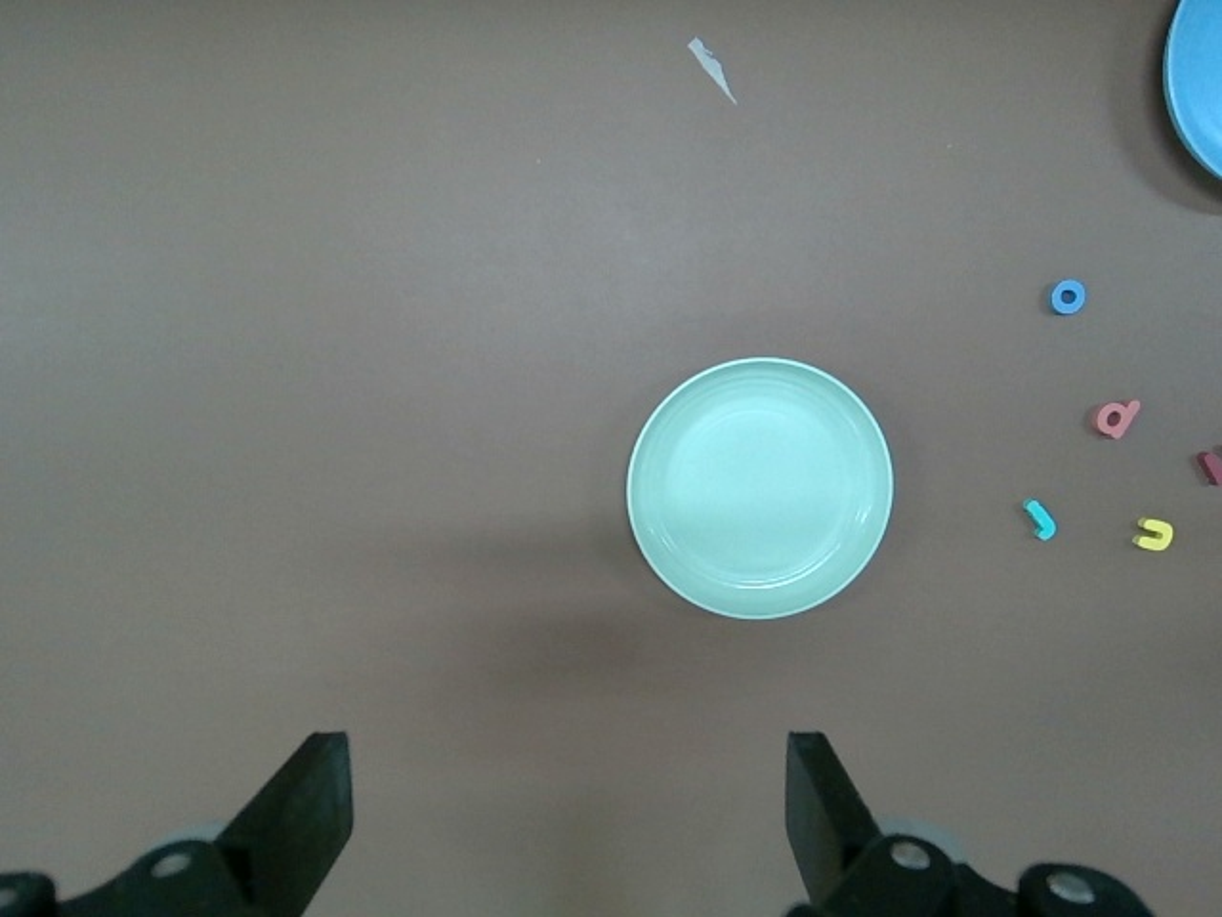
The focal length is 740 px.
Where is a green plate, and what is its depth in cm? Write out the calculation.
Location: (760, 463)
Edge pixels: (627, 488), (892, 488)
Apparent size = 892 - 627 = 265 px
Physical size ≈ 19.7 cm
Distance from the camera = focal length · physical size / apparent size = 740 · 19.7 / 265 = 55.0 cm
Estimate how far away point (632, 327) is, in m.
0.560
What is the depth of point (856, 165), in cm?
54.1
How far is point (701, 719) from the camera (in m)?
0.600
